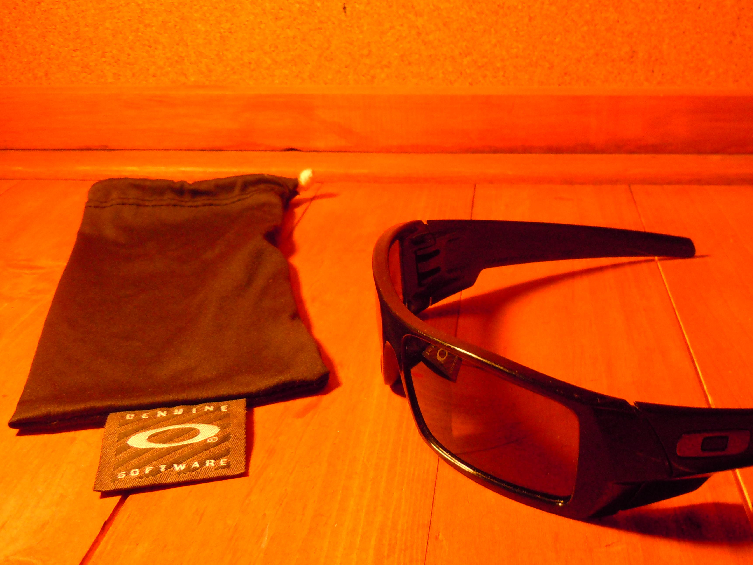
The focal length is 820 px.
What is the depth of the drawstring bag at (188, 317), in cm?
33.0
